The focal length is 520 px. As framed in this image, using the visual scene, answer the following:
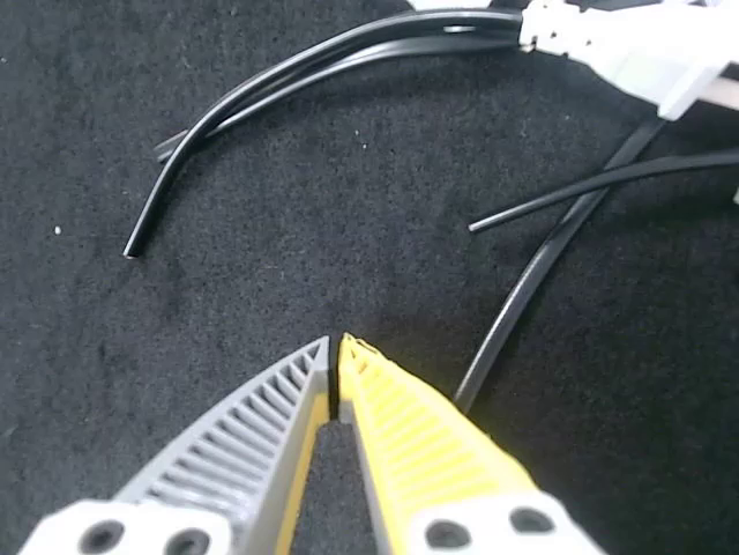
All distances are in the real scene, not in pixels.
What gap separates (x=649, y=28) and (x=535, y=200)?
0.041m

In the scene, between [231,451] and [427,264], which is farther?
[427,264]

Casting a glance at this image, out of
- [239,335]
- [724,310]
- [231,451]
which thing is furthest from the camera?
[239,335]

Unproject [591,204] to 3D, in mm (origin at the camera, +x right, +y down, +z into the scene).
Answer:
(55, -16, 124)

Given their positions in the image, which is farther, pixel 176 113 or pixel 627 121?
pixel 176 113

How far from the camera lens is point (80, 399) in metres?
0.154

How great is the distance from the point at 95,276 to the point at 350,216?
0.078 meters

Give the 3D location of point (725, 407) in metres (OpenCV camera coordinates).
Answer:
(0.082, 0.031, 0.117)

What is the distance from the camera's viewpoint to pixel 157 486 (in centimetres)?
8.1

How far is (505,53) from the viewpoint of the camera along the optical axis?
0.433 feet

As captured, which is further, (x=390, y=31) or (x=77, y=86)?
(x=77, y=86)

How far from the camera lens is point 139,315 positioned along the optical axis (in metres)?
0.151

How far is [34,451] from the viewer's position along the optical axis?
6.15 inches

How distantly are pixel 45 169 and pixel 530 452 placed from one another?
159 millimetres

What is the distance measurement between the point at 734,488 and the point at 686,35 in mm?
97

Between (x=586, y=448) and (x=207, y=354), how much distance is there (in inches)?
3.91

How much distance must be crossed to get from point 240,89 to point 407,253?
64 mm

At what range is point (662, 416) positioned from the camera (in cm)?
12.0

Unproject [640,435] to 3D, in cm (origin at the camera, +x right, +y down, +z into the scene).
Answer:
(6.5, 3.8, 12.1)

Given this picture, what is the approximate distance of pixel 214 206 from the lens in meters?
0.147

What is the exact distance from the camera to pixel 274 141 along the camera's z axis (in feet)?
0.473

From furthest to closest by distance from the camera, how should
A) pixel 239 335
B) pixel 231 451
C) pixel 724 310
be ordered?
pixel 239 335 > pixel 724 310 > pixel 231 451

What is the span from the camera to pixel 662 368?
12.1cm
